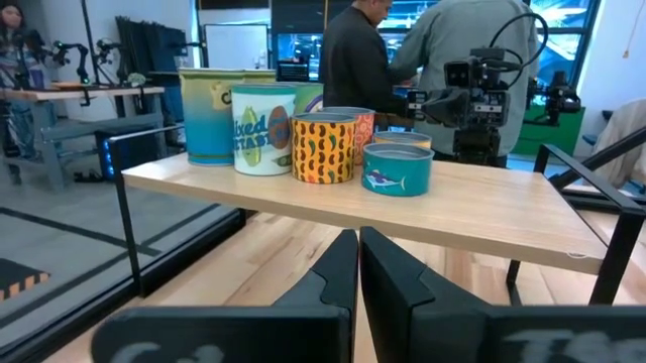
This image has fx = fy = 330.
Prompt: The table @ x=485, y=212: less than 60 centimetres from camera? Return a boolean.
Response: true

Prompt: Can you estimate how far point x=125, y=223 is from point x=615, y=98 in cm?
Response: about 434.2 centimetres

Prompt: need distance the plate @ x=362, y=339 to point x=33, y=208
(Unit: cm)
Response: no plate in this image

